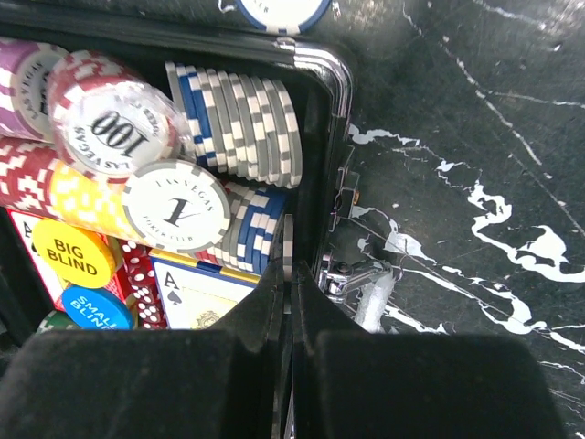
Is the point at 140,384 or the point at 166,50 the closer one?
the point at 140,384

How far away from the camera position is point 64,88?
11.5cm

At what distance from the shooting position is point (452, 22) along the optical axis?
0.122m

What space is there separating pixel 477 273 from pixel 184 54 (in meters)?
0.163

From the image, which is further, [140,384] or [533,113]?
[533,113]

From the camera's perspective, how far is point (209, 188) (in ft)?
0.421

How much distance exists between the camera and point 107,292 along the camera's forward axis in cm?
22.4

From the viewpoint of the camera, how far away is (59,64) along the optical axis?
5.15 inches

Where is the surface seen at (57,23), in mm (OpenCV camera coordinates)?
(-84, -71, 125)

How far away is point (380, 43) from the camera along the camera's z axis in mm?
132

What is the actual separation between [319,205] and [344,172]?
1.6 centimetres

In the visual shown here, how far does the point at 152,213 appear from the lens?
134 millimetres

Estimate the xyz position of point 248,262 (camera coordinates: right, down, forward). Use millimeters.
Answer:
(-18, 16, 145)

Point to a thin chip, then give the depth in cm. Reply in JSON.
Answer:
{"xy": [287, 240], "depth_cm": 13.1}

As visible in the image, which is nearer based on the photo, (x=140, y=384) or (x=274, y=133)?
(x=140, y=384)

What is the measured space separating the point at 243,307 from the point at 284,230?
45mm

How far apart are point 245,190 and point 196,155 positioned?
2.4 centimetres

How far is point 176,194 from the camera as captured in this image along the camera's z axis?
129 mm
